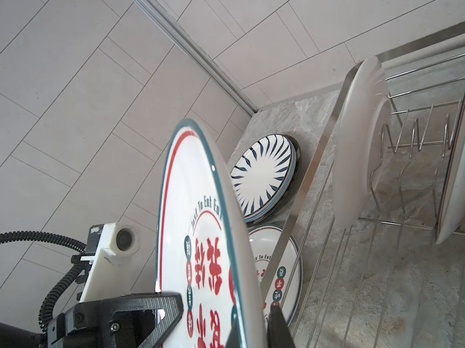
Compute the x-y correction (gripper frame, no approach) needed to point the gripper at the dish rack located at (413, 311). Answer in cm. 17.0 to the right; 14.5 down
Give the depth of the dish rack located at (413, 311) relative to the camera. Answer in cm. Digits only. 26.1
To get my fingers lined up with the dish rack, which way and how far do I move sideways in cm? 17.0 to the right
